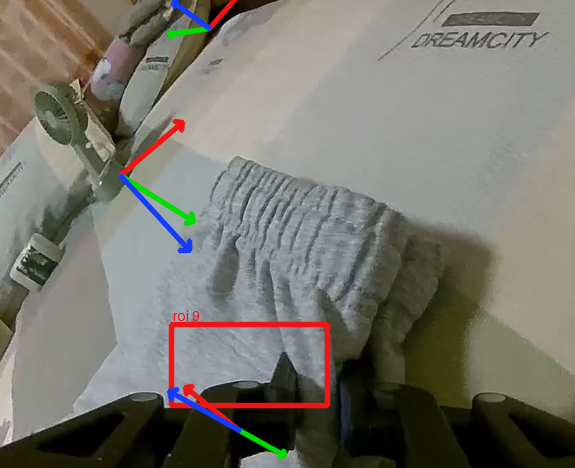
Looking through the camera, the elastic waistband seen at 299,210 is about 16.9cm away.
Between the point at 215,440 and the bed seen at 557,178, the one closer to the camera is the point at 215,440.
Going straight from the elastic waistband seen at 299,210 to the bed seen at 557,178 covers 10.1cm.
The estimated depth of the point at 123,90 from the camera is 103.1cm.
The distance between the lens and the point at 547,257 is 14.5cm.
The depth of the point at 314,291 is 14.1cm.
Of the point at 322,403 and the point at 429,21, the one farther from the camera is the point at 429,21.
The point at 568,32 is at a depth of 19.5cm.
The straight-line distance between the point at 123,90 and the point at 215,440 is 109.4cm.
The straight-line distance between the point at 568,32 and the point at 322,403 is 21.6cm.
